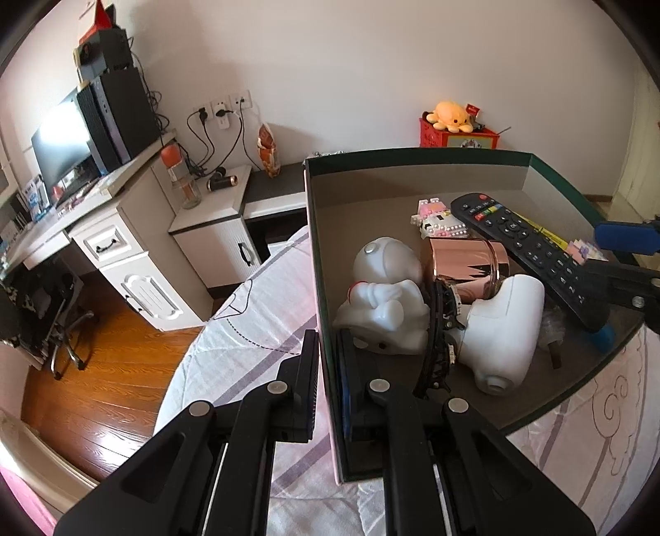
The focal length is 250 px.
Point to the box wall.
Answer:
(324, 288)

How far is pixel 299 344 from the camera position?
159 millimetres

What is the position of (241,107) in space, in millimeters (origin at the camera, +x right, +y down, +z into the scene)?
(-341, -682, 857)

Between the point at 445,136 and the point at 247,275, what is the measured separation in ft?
3.292

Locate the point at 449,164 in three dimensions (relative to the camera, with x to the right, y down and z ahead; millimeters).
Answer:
(129, -110, 223)

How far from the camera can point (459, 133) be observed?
32.23 inches

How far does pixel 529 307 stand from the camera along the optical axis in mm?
93

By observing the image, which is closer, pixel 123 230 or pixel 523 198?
pixel 523 198

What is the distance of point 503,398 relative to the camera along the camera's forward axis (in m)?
0.105

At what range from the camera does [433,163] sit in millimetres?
223

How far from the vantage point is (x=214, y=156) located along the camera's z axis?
99.5 centimetres

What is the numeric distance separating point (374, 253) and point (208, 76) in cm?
109.7

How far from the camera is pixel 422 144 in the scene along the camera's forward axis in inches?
40.70

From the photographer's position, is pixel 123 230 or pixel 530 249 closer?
pixel 530 249

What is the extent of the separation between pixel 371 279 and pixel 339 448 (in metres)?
0.087

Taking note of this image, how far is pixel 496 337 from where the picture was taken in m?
0.095

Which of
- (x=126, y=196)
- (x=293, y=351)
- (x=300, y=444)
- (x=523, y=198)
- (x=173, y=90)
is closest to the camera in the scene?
(x=300, y=444)

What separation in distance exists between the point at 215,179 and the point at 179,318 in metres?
0.607

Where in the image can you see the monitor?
[62,136]
